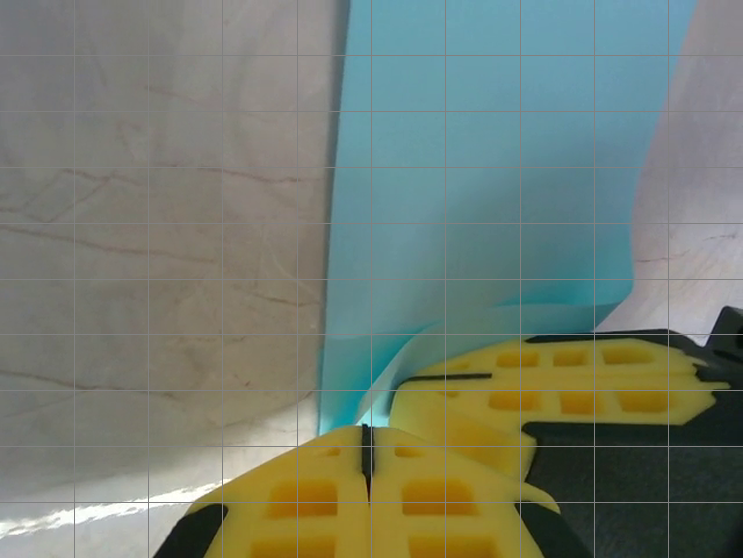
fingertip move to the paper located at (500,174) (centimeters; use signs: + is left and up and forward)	-3, 5, 3
